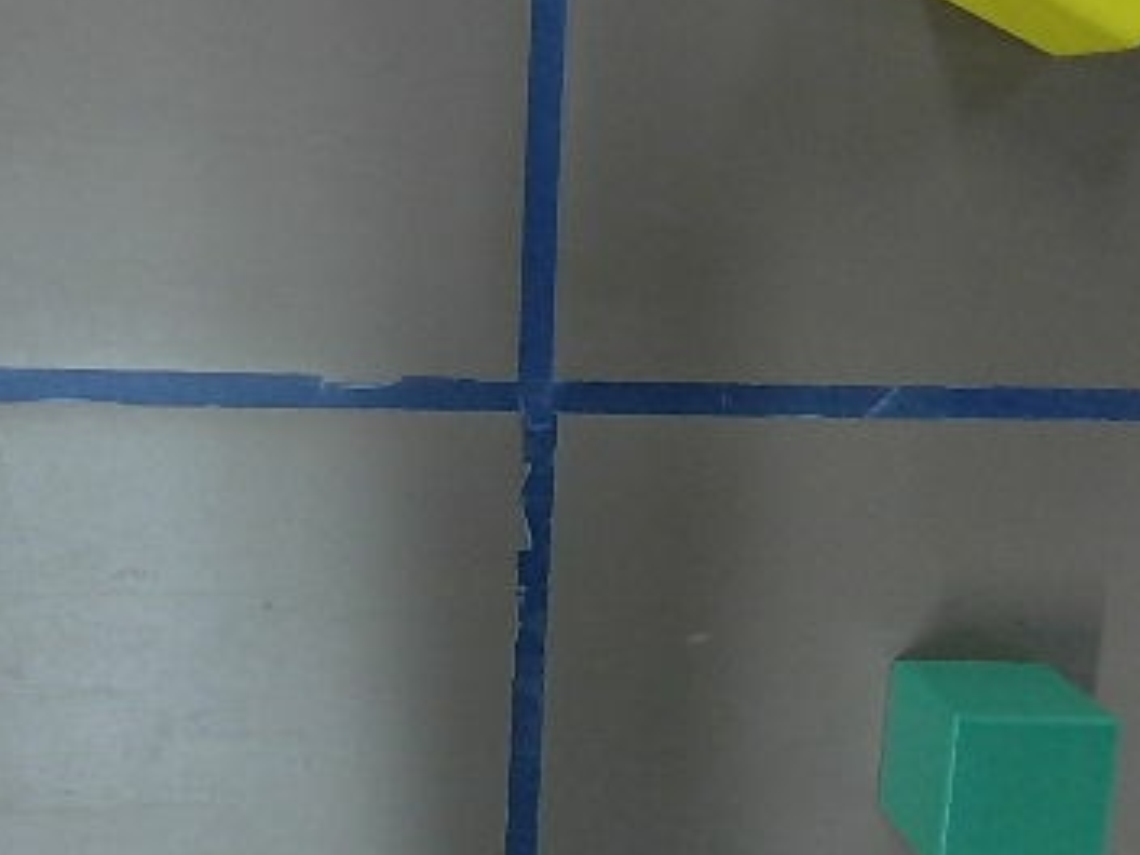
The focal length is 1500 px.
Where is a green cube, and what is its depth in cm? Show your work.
Position in the image: (995, 778)
Edge pixels: (882, 770), (1115, 770)
Size in pixels = 1115 - 882 = 233 px
Actual size ≈ 6.8 cm
Distance from the camera = focal length × actual size / size in pixels = 1500 × 6.8 / 233 = 43.8 cm
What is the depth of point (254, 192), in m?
0.423
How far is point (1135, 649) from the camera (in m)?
0.471
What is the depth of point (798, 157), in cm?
43.2
